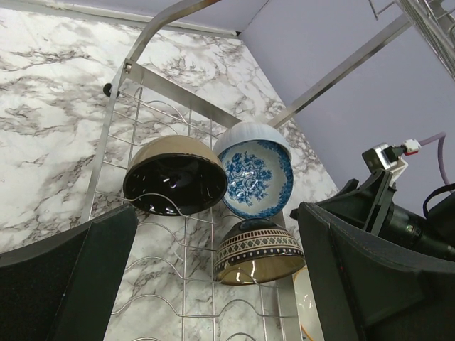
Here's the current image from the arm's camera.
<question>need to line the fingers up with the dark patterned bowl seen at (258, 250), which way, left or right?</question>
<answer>right</answer>
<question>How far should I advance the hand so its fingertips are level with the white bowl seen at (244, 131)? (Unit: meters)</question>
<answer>roughly 0.197 m</answer>
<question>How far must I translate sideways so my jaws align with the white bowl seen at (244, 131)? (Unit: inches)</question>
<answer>right by 1.1 in</answer>
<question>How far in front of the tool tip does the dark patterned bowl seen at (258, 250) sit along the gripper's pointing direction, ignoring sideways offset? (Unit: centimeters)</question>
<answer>roughly 4.5 cm</answer>
